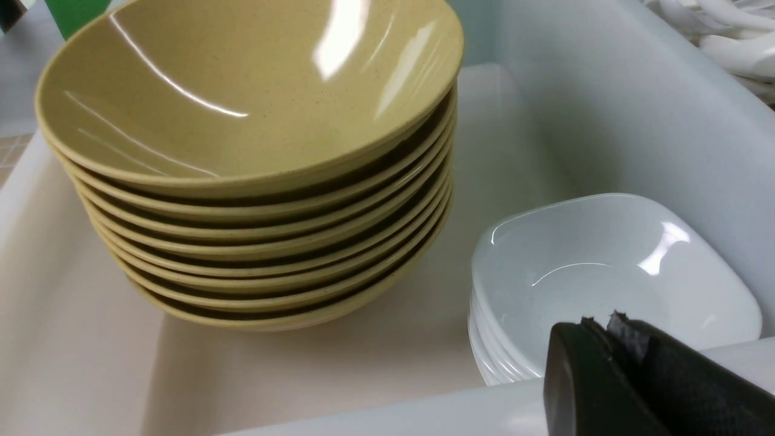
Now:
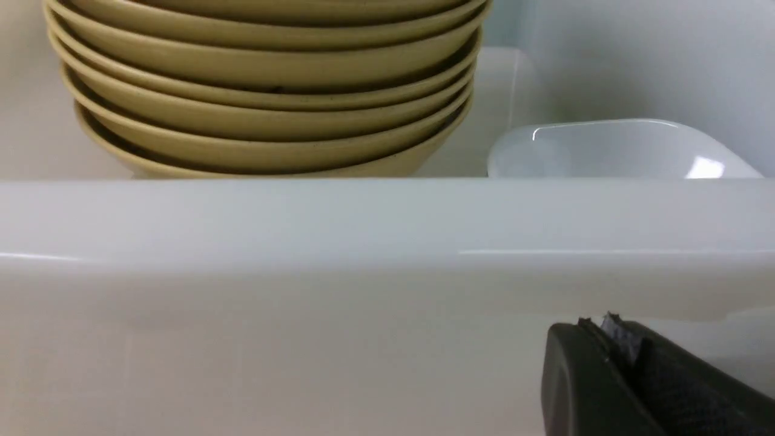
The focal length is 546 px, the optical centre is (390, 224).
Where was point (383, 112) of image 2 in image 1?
[380, 253]
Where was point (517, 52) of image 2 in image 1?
[499, 68]
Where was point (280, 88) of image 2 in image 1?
[295, 260]
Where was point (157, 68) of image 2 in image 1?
[198, 262]
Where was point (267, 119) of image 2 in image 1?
[290, 284]
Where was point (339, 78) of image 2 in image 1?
[340, 243]
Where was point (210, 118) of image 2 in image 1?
[246, 290]
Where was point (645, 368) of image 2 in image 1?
on the gripper
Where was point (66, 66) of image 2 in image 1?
[124, 257]
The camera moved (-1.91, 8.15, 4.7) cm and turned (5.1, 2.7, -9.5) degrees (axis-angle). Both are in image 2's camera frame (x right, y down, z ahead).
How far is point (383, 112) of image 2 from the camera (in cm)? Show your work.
Match in image 1: (380, 253)
Lens distortion: small
Without the rotation = (380, 253) rotated by (-5.1, -2.7, 9.5) degrees = (345, 298)
Parallax in y = 298 - 112 = 186 px
Pixels from centre = 298 - 224 = 74 px
Depth = (focal length · move down - pixels from centre · move ahead) / parallax = (546 · 8.15 - 74 · 4.7) / 186 = (4449.9 - 347.8) / 186 = 4102.1 / 186 = 22.1 cm
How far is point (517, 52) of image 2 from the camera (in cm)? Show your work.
Match in image 1: (499, 68)
Lens distortion: small
Without the rotation = (499, 68) rotated by (-5.1, -2.7, 9.5) degrees = (490, 138)
Parallax in y = 138 - 52 = 86 px
Pixels from centre = 138 - 224 = -86 px
Depth = (focal length · move down - pixels from centre · move ahead) / parallax = (546 · 8.15 - (-86) · 4.7) / 86 = (4449.9 - (-404.2)) / 86 = 4854.1 / 86 = 56.4 cm
